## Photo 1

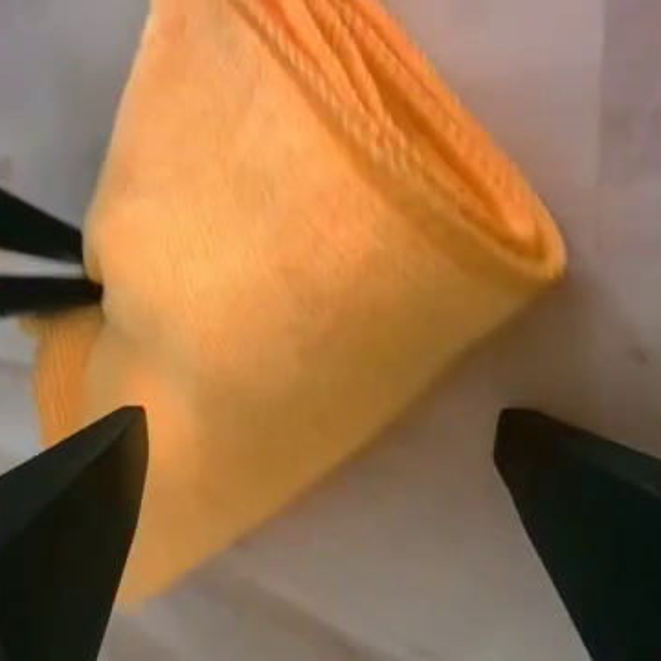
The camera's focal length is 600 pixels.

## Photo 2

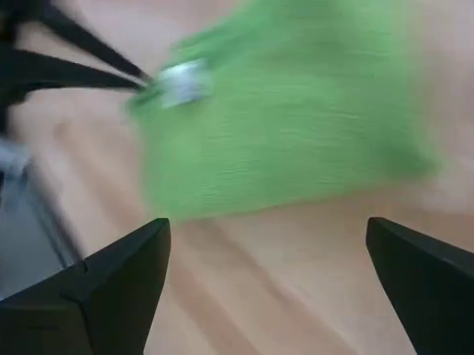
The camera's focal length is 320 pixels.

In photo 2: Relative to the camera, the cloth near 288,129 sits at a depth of 6.2 inches.
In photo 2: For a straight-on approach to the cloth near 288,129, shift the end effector 0.4 inches right and 0.8 inches up.
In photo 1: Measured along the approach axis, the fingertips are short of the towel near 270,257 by 0.9 inches.
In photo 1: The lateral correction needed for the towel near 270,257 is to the left.
